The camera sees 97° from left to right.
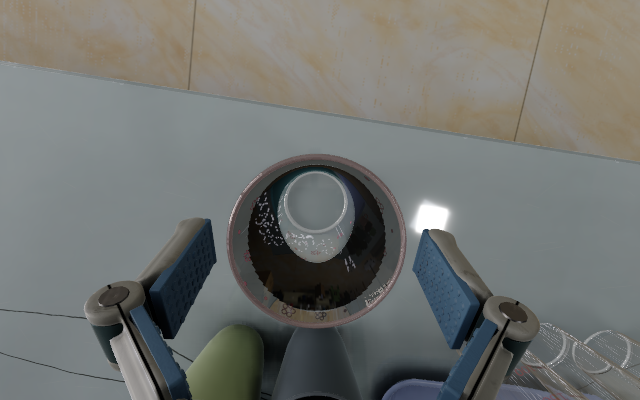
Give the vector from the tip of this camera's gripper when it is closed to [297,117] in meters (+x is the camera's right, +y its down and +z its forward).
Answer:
(-0.018, -0.092, 0.108)

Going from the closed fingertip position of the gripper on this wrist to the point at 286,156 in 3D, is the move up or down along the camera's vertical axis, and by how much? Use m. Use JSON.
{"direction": "up", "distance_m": 0.059}

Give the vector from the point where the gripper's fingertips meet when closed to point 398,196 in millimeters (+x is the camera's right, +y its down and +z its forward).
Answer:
(73, -24, 120)

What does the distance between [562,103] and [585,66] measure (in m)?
0.097

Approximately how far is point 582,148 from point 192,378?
36.80 inches

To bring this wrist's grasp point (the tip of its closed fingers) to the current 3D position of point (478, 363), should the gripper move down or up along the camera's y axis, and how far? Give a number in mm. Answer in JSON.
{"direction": "down", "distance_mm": 22}

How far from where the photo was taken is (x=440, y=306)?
0.364 ft

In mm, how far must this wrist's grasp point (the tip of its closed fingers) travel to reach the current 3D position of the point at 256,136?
144

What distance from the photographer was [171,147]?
245mm

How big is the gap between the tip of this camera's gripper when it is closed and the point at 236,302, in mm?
171

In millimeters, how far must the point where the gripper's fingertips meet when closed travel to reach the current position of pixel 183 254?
58

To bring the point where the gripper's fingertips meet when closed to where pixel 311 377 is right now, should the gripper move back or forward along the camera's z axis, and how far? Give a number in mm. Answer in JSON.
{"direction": "forward", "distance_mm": 49}

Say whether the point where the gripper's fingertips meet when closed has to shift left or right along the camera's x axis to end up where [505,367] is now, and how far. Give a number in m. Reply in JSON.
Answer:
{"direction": "right", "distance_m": 0.055}

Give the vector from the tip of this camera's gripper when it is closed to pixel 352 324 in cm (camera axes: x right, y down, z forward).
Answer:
(3.3, 9.9, 13.7)

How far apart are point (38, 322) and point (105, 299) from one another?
0.940ft

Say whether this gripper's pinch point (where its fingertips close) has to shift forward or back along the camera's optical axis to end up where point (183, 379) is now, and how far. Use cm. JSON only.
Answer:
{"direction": "back", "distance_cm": 6.8}

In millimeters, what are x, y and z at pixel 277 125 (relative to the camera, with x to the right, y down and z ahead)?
(-37, -65, 244)

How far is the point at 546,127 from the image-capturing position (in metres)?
0.693

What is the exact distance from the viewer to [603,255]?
26.7 centimetres

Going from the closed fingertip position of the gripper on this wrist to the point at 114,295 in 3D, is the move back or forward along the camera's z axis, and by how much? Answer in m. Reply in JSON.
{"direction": "back", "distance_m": 0.050}
